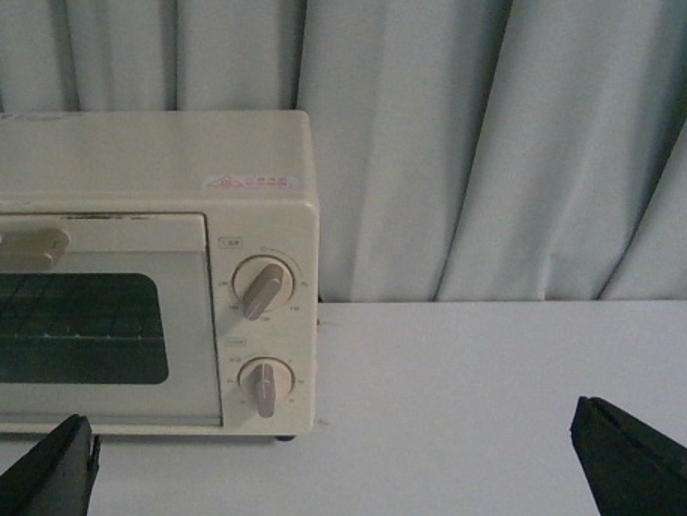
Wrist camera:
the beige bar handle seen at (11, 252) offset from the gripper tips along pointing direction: 0.209 metres
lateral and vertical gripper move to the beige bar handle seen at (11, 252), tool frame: left by 0.142 metres, then down by 0.075 metres
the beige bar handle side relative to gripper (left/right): left
